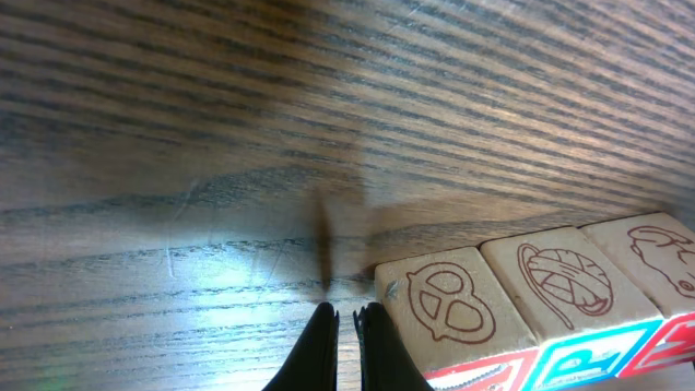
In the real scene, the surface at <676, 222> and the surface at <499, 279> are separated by 2.3 inches, point to point.
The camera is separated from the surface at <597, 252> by 3.6 inches.
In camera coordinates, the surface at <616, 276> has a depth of 3.4 inches.
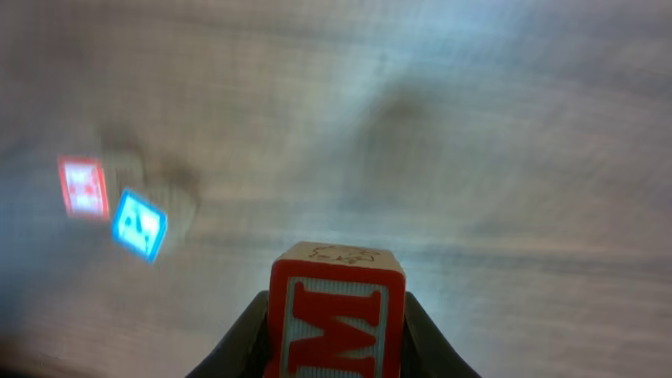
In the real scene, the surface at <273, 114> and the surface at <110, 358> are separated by 9.4 inches, point to point.
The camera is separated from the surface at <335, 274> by 3.0 inches.
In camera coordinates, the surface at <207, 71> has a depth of 7.5 inches.
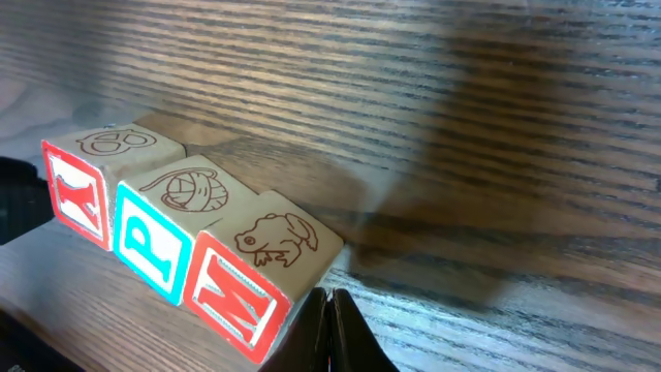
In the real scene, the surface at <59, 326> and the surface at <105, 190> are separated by 8.4 inches, point to point.
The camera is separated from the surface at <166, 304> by 6.3 inches.
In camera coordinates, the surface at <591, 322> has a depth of 3.1 inches.
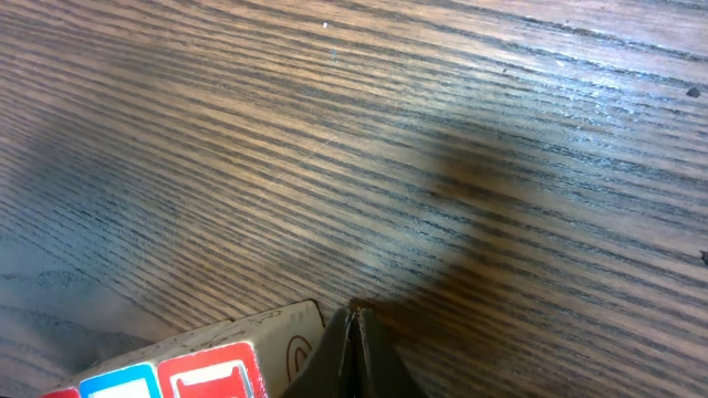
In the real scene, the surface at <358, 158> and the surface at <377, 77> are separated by 0.9 inches, point to point.
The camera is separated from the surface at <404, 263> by 3.7 inches.
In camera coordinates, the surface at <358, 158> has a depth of 3.8 inches.
